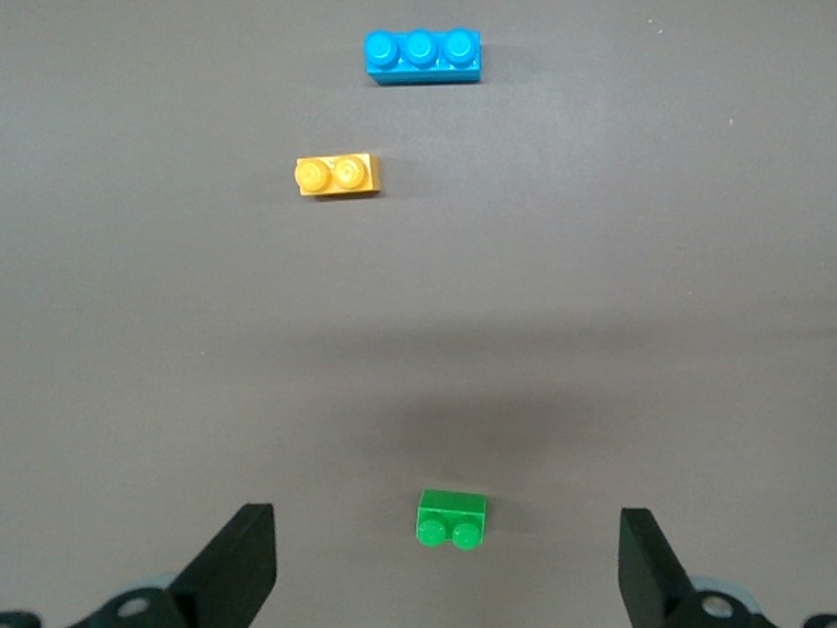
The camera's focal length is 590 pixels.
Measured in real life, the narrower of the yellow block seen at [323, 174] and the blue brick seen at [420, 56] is the yellow block.
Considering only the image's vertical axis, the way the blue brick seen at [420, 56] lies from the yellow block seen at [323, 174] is up.
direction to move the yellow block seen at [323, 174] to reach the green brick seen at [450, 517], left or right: right
